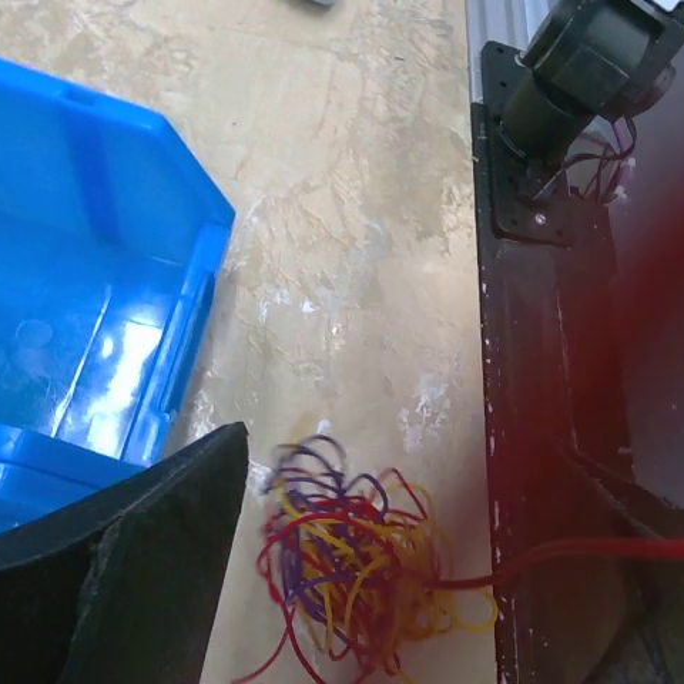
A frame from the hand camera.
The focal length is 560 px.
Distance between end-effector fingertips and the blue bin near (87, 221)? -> 24.3 cm
